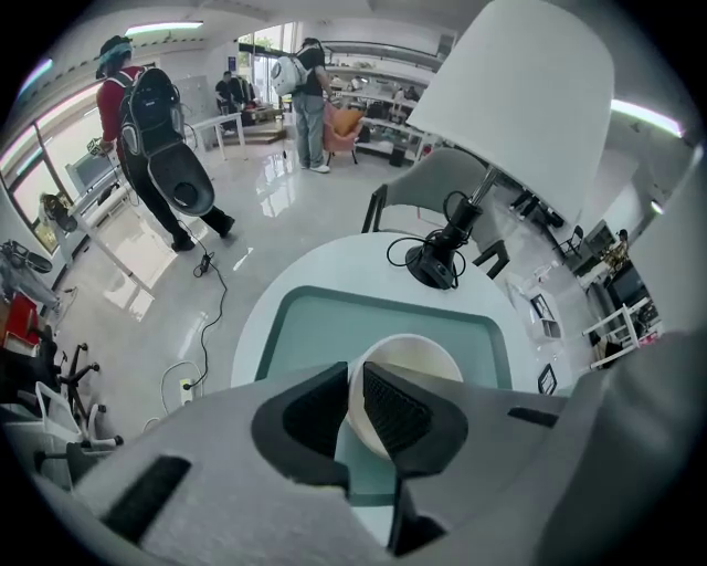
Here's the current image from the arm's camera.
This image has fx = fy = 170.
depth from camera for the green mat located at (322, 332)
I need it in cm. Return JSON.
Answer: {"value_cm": 19.5}
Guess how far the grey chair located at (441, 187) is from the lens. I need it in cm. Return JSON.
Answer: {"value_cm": 56.1}
